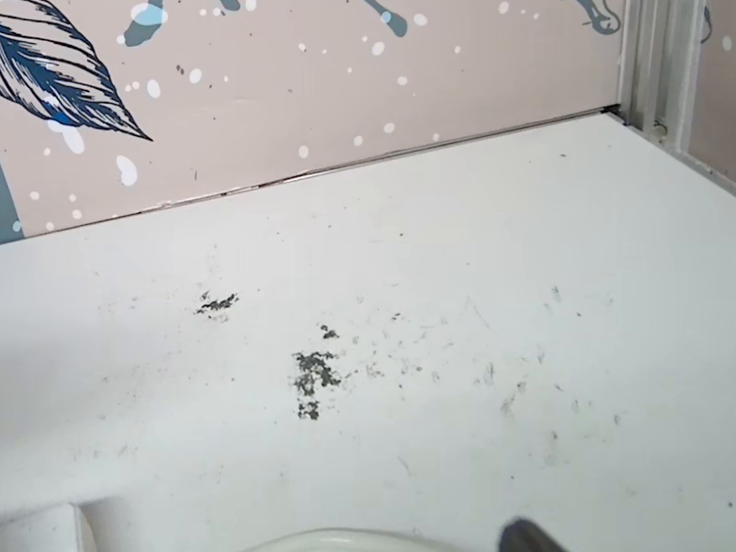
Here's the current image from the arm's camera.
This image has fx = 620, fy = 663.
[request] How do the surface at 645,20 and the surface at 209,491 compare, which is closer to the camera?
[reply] The surface at 209,491
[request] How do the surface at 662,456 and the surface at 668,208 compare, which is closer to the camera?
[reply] The surface at 662,456
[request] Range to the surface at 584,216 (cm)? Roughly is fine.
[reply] 46 centimetres
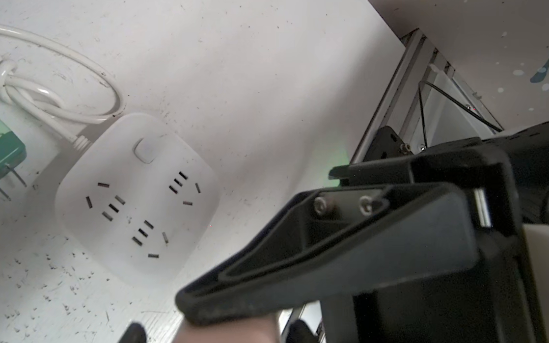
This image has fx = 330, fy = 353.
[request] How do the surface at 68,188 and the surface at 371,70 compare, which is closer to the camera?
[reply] The surface at 68,188
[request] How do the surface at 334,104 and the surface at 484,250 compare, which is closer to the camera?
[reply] The surface at 484,250
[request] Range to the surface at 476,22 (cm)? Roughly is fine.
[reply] 52 centimetres
